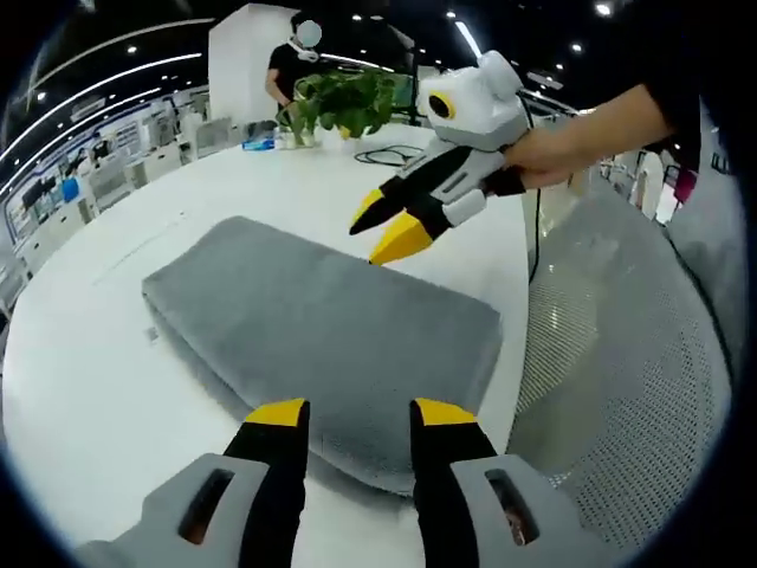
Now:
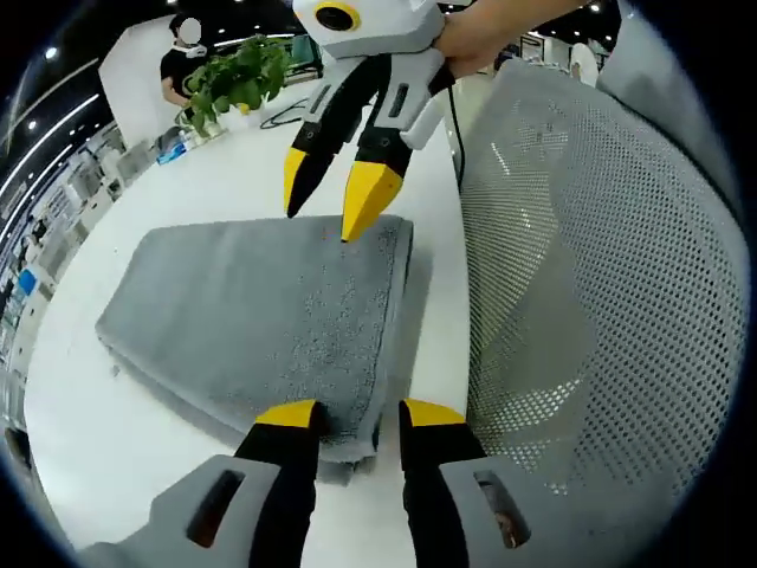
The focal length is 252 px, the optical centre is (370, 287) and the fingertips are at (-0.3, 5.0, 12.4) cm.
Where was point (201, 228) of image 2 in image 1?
[292, 239]
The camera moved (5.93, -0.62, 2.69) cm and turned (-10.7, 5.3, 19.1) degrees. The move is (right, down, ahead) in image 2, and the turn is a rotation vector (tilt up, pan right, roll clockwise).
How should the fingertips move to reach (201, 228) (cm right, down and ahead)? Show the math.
Same point in image 1: (292, 239)
Lens distortion: too large to triangulate
Depth by eye ≈ 21.6 cm
Right of the camera ≈ -17.7 cm
Down from the camera ≈ -6.2 cm
Offset = (right, down, depth) − fingertips = (-17.7, -6.2, 21.6) − (-0.3, 5.0, 12.4) = (-17.4, -11.2, 9.2) cm
Between the fingers? no
